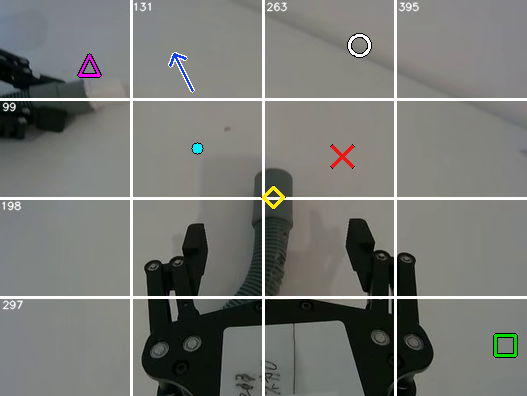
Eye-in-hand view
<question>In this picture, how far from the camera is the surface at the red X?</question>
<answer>roughly 26.5cm</answer>
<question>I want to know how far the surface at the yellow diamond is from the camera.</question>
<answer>roughly 20.7cm</answer>
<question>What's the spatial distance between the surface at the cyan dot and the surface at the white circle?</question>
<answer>roughly 20.9cm</answer>
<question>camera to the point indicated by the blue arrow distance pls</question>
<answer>roughly 30.7cm</answer>
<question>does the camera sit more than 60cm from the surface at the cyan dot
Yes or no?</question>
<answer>no</answer>
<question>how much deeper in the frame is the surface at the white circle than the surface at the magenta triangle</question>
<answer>roughly 4.7cm</answer>
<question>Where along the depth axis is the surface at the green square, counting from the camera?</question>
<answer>roughly 20.7cm</answer>
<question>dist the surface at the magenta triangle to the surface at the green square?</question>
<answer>roughly 38.8cm</answer>
